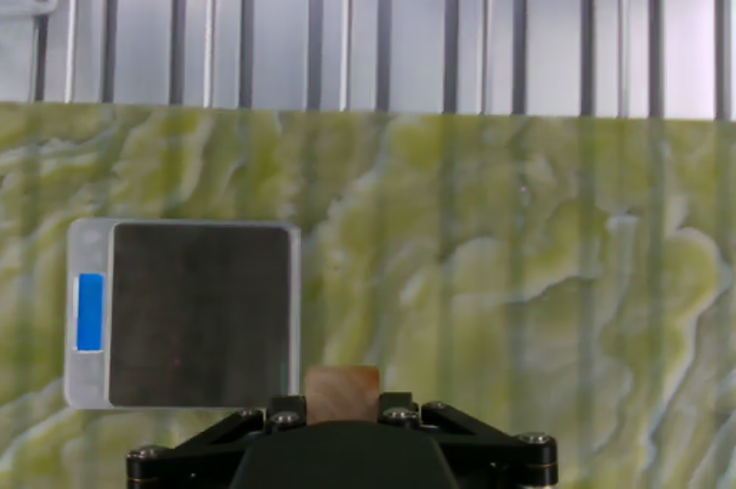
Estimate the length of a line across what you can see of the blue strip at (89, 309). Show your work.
Actual size ≈ 4.3 cm
Endpoints: (88, 351), (91, 274)
Size in the image = sqrt((91 - 88)^2 + (351 - 274)^2) = 77 px
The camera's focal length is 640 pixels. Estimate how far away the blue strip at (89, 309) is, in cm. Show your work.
Depth = focal length * actual size / size in the image = 640 * 4.3 / 77 = 35.7 cm
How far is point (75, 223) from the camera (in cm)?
36.4
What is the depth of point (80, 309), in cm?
36.0
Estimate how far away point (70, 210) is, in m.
0.37
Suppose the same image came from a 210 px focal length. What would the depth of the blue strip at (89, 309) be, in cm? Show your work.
Depth = focal length * actual size / size in the image = 210 * 4.3 / 77 = 11.7 cm
